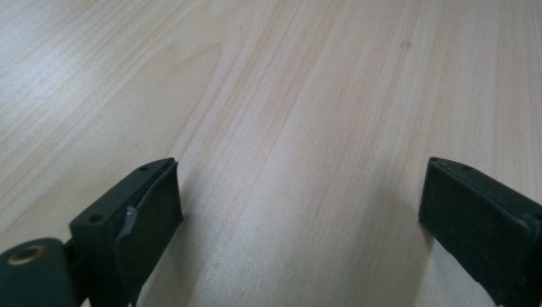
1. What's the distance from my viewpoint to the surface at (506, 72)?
13.2 centimeters.
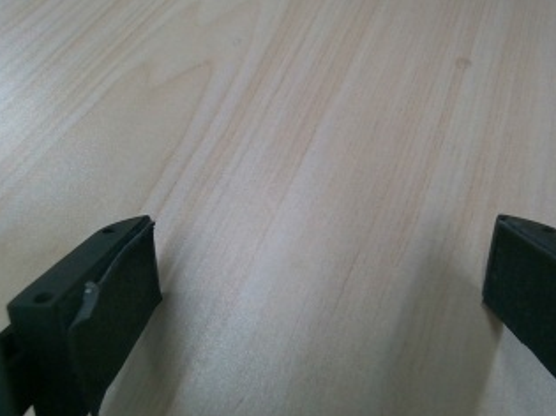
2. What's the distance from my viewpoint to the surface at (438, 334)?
9.5 centimeters.
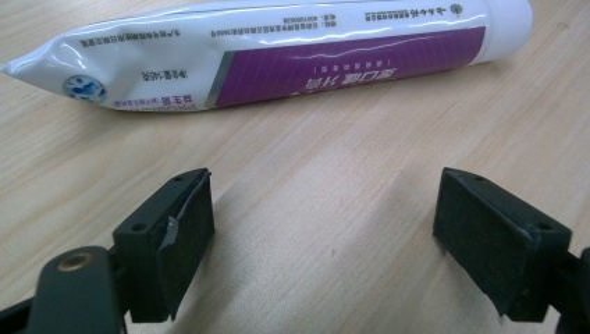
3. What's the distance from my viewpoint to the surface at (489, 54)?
12.9 centimeters.
